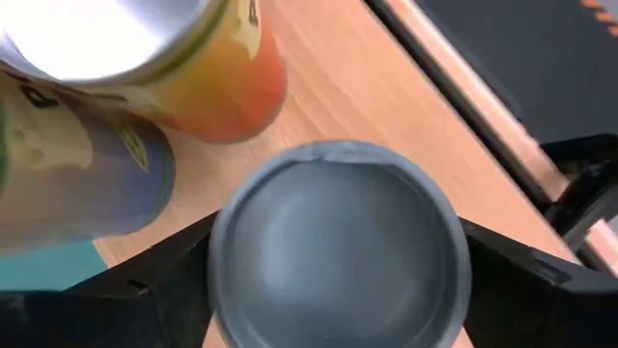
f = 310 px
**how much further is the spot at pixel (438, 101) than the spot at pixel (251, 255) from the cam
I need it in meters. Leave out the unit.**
0.08

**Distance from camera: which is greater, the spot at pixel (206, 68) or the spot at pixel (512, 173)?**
spot at pixel (512, 173)

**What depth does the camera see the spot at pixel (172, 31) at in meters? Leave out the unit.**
0.08

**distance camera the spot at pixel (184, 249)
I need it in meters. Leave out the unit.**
0.07

